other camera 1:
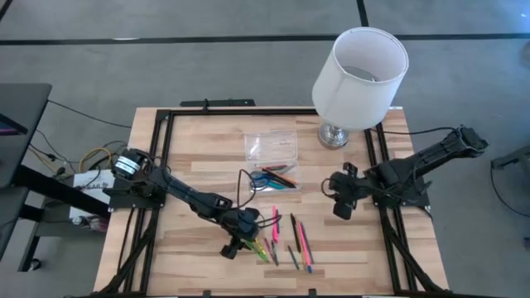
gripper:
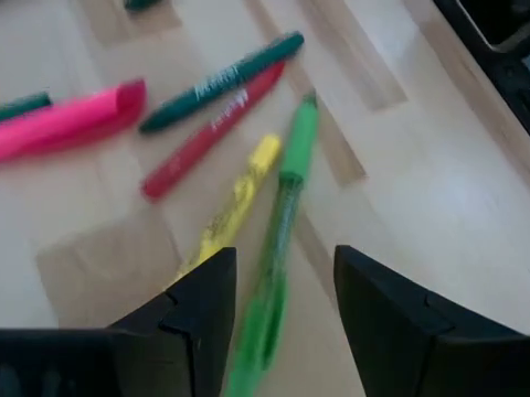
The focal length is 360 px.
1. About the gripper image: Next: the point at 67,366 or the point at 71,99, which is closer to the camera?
the point at 67,366
